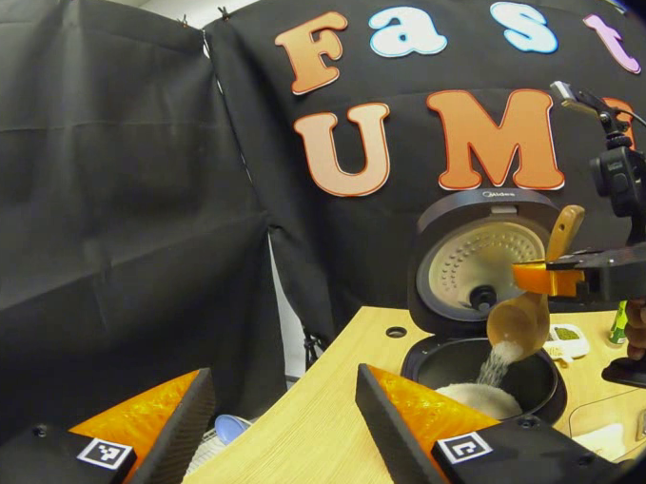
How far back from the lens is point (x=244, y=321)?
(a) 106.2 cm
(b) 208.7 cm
(a)
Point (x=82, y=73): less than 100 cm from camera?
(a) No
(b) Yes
(b)
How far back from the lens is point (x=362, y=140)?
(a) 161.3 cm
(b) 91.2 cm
(b)
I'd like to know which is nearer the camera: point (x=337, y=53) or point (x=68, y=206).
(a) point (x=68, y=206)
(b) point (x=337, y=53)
(a)
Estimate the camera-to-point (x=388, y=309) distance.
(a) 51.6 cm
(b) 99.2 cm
(b)
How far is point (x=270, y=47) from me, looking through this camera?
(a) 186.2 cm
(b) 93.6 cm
(b)
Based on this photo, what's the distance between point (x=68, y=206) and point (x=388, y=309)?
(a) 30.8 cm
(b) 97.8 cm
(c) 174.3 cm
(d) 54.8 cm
(b)
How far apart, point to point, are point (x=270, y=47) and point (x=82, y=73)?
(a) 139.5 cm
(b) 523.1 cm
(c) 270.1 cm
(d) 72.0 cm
(d)
